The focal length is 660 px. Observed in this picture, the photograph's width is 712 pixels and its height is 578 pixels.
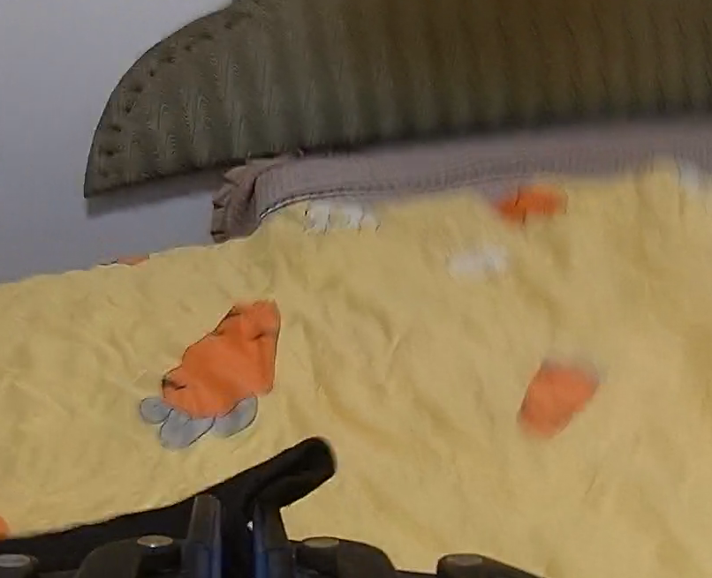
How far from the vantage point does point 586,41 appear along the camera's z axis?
1.415m

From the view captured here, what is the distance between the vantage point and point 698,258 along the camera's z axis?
0.631 metres

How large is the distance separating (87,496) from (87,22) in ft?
3.742

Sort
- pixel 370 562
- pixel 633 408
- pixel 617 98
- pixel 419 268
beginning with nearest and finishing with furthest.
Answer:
pixel 370 562
pixel 633 408
pixel 419 268
pixel 617 98

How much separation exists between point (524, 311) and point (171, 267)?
16.30 inches

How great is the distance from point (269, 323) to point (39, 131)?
0.972 m

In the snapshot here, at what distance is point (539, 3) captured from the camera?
4.458 ft

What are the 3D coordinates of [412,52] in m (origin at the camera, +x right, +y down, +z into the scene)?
(0.131, -0.503, 1.341)

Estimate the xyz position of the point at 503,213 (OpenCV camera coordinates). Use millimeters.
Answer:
(181, -94, 789)

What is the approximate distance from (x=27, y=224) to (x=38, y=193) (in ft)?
0.251

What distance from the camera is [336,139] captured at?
4.517ft

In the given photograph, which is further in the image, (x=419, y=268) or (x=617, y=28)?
(x=617, y=28)

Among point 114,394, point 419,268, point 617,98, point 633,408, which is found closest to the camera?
point 633,408

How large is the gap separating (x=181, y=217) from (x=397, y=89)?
54.0 cm

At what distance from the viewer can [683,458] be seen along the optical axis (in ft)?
1.224

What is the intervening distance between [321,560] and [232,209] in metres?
1.225

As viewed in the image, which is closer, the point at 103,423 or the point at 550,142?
the point at 103,423

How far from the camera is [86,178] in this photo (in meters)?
1.286

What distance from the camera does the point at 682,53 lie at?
148.5 centimetres

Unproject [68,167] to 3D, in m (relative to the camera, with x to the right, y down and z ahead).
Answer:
(-0.607, -0.275, 1.308)

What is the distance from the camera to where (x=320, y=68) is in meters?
1.313

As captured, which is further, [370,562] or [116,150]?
[116,150]

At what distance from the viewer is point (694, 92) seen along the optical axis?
60.43 inches
